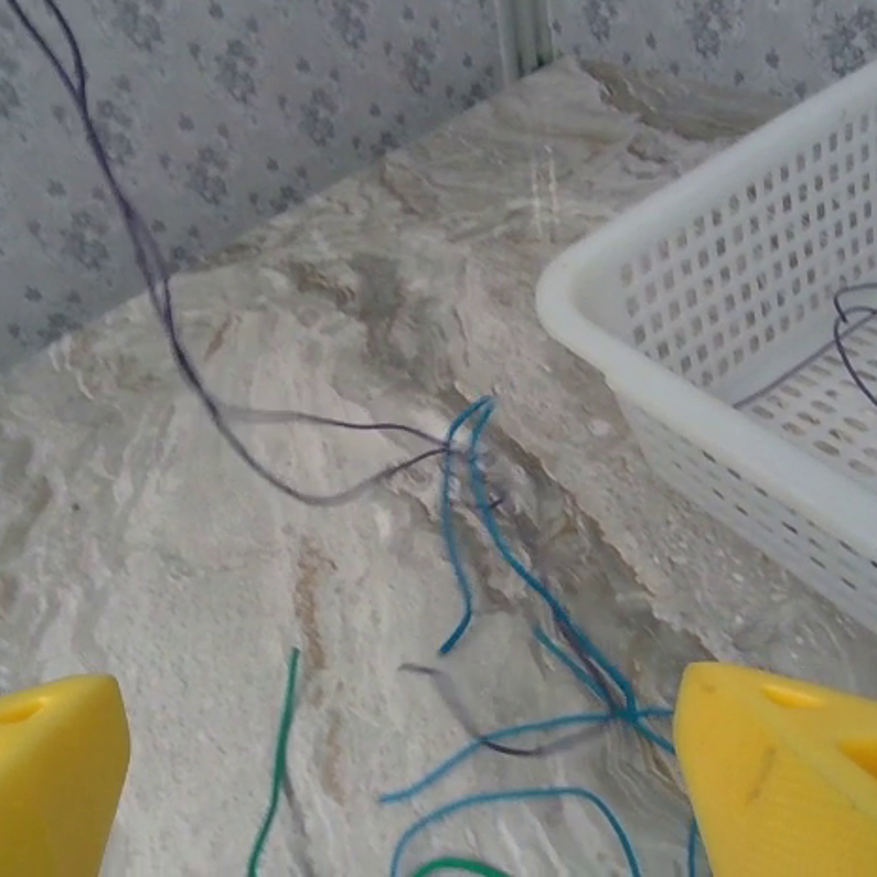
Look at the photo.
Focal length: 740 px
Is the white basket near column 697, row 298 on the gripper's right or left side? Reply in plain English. To grasp the white basket near column 697, row 298, the jaws have to slide right.
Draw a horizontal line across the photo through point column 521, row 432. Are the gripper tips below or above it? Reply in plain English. In the photo, the gripper tips are below point column 521, row 432.
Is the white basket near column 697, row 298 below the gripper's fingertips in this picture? No.
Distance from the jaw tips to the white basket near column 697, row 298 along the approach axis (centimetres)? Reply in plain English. The approach-axis offset between the TCP and the white basket near column 697, row 298 is 24cm.
